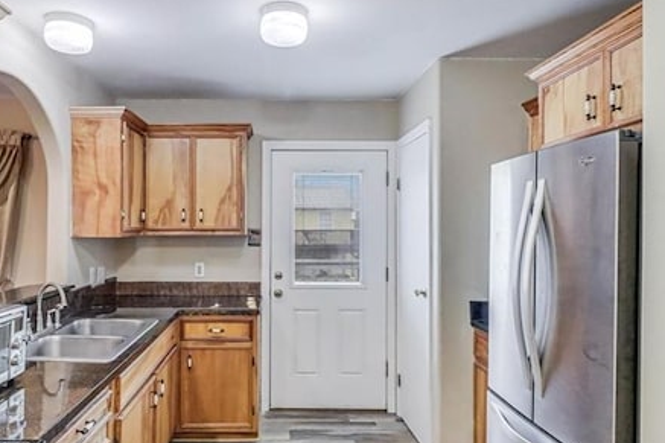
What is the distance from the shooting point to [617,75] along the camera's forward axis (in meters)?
2.16

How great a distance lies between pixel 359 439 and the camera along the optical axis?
3.69 m

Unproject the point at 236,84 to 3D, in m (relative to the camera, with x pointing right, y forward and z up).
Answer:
(-0.66, 3.76, 0.94)

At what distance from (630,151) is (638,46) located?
25.5 inches

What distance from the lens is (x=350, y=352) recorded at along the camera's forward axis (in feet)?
14.0

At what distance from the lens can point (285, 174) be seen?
4.26 m

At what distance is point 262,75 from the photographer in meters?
3.55

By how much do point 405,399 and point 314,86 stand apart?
2.32 metres

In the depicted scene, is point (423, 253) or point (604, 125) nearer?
point (604, 125)

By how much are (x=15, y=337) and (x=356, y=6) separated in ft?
6.41

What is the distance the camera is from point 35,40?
8.96 ft

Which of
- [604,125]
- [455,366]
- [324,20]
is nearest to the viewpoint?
[604,125]

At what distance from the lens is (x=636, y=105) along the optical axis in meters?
2.05

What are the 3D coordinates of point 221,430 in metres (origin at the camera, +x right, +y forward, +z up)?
(-0.72, 3.46, -1.35)

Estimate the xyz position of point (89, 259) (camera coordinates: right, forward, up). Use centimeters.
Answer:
(-162, 352, -25)

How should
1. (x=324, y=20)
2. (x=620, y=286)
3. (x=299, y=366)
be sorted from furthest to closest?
(x=299, y=366), (x=324, y=20), (x=620, y=286)

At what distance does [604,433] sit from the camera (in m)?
1.63

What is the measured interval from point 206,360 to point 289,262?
1.09m

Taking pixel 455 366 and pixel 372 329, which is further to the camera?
pixel 372 329

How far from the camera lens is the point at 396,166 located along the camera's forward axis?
14.1ft

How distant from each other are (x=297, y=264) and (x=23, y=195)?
2120mm

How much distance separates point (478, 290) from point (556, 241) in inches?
59.6

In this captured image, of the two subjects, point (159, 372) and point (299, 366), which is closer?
point (159, 372)
